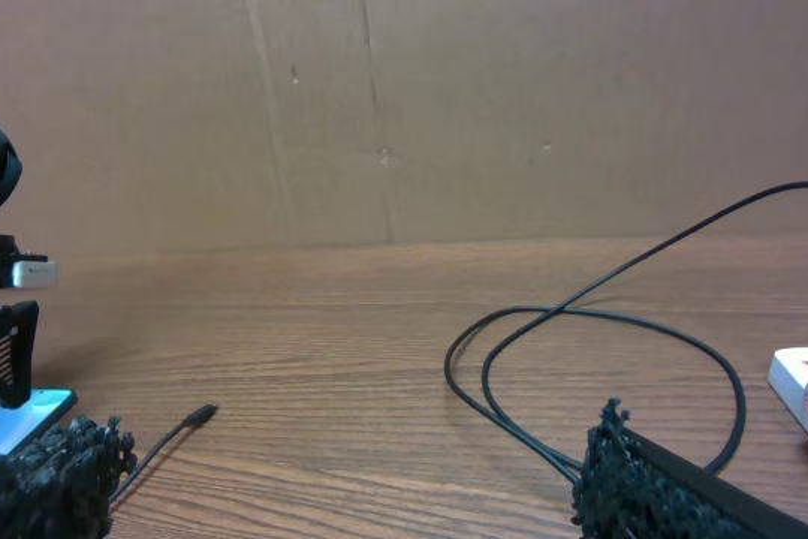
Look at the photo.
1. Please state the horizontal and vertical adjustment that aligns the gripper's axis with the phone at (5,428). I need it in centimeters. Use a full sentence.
It's 29.8 centimeters to the left and 22.2 centimeters down in the gripper's frame.
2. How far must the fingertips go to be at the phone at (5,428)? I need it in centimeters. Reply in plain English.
Straight-line range from the fingertips to the phone at (5,428): 44.2 centimeters.
